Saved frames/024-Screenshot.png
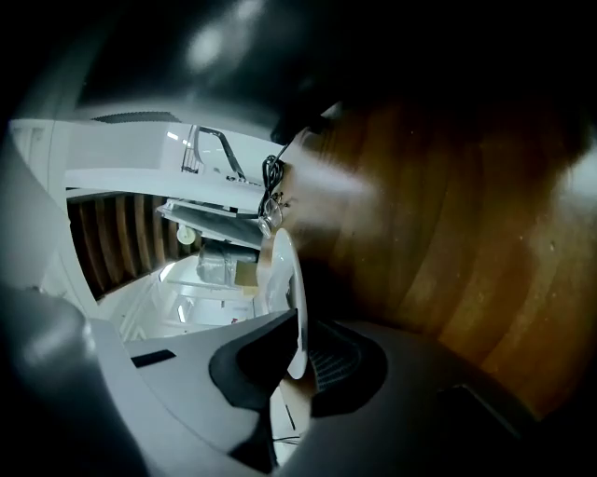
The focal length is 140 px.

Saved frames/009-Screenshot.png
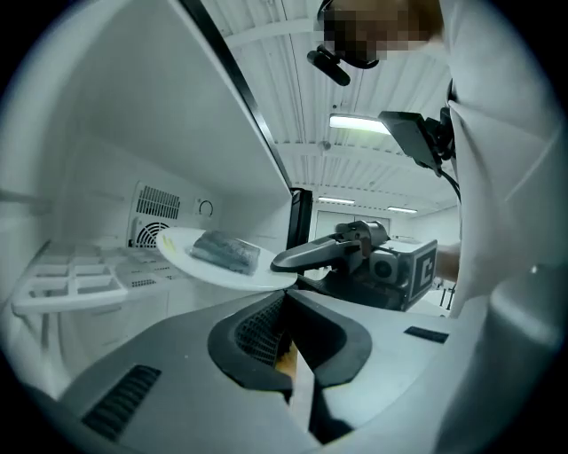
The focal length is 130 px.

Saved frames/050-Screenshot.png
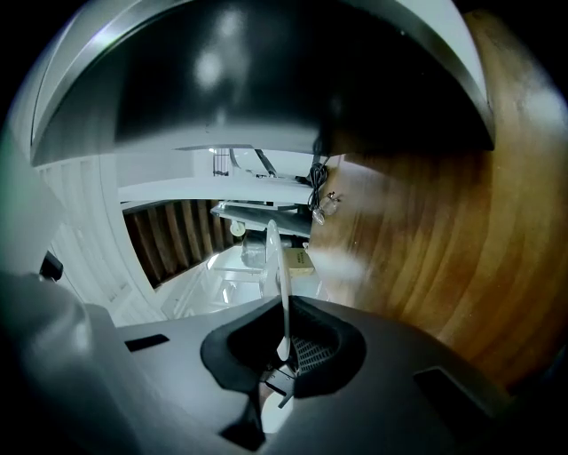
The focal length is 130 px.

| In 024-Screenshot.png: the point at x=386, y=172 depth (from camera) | 0.073 meters |
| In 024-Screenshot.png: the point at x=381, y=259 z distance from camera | 0.072 meters |
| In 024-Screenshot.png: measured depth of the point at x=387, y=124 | 0.070 meters |
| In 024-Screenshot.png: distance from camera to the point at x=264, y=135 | 0.210 meters |
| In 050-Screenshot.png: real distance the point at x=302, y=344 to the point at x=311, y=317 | 0.031 meters |
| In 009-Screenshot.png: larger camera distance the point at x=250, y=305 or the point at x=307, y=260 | the point at x=307, y=260 |
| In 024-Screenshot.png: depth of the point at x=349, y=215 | 0.101 meters |
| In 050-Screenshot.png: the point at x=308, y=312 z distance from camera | 0.075 meters |
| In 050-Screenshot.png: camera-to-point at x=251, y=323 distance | 0.065 meters |
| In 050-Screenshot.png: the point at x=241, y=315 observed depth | 0.070 meters |
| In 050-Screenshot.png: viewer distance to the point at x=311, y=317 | 0.072 meters |
